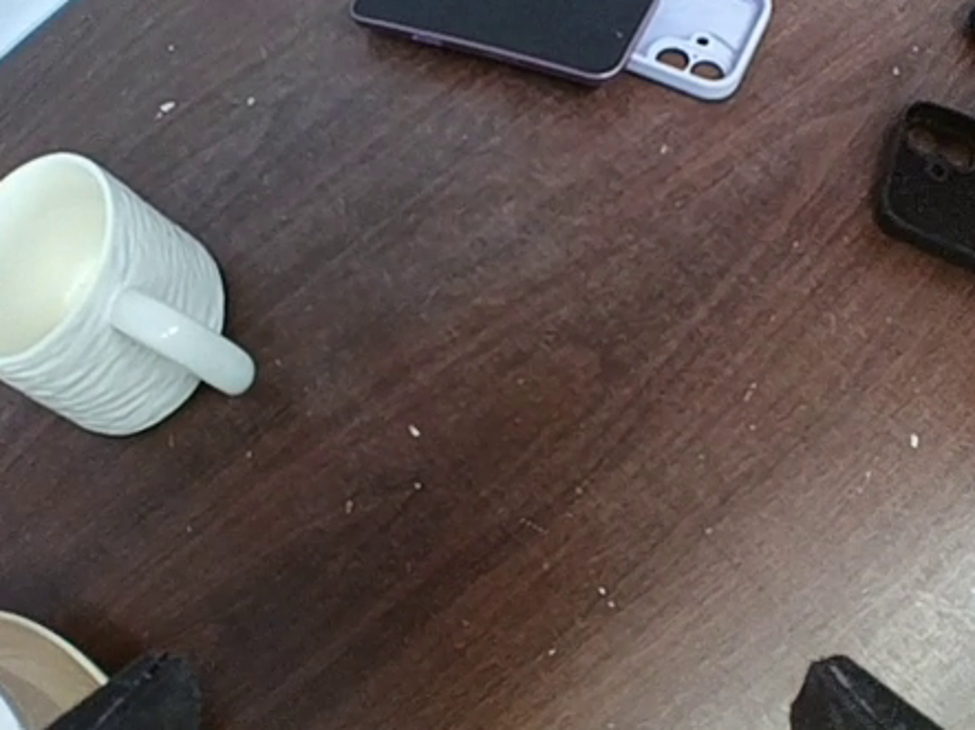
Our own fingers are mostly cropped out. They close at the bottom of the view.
Q: What about the lilac case at (702,36), within 200 mm of the jaw tips?
a) Yes
b) No
A: b)
Q: What is the full left/right, up/down, forward/back move of the jaws toward the dark phone at (565,16)?
a) right by 32 mm; down by 84 mm; forward by 293 mm
b) left by 32 mm; up by 84 mm; forward by 293 mm
c) left by 32 mm; down by 84 mm; forward by 293 mm
d) right by 32 mm; up by 84 mm; forward by 293 mm
A: d)
Q: How far is the white ribbed mug at (84,301) from the end of the gripper fingers?
a) 209 mm
b) 296 mm
A: a)
